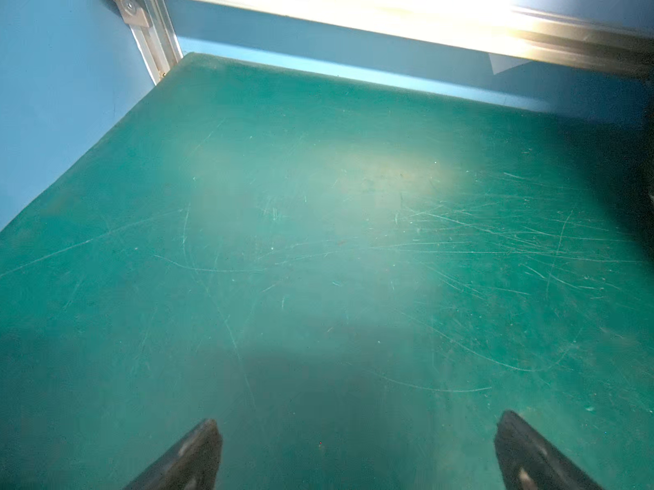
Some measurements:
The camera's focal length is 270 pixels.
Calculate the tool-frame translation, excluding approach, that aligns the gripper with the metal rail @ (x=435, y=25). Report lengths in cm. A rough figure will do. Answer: right by 8 cm, then up by 16 cm
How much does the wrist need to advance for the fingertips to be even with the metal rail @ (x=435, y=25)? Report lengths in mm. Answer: 276 mm
